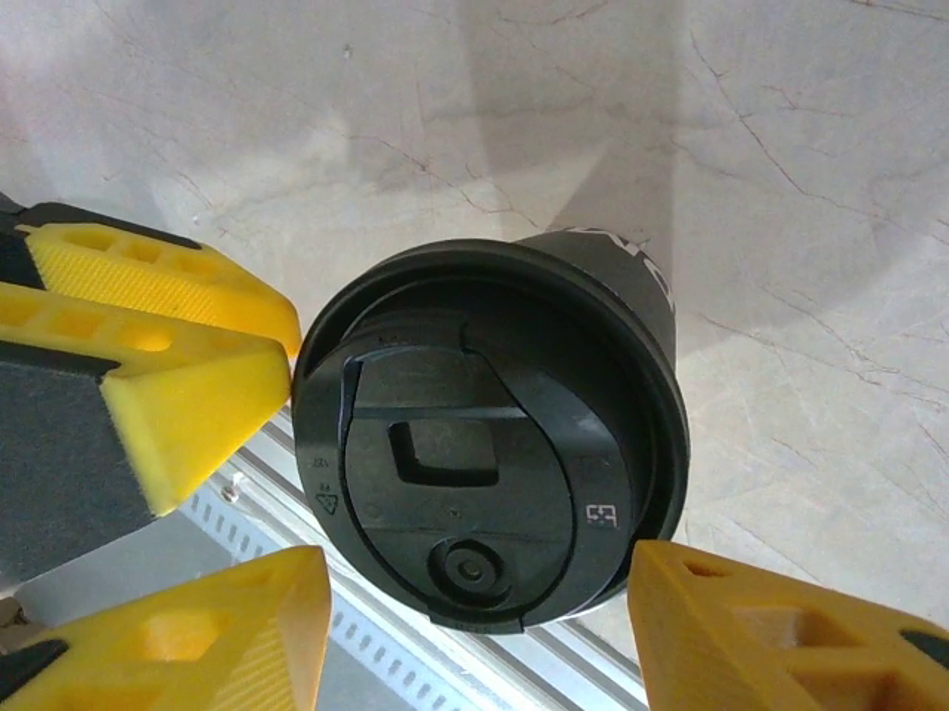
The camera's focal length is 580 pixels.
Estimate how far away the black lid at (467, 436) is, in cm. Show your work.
Real size ≈ 8.0 cm
Edges: (348, 290), (600, 600)
Size in pixels = √((600 - 348)² + (600 - 290)²) = 400 px
Depth = focal length · real size / size in pixels = 580 · 8.0 / 400 = 11.6 cm
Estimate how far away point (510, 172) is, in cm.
21.8
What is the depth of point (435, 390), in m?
0.105
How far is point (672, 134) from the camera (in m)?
0.190
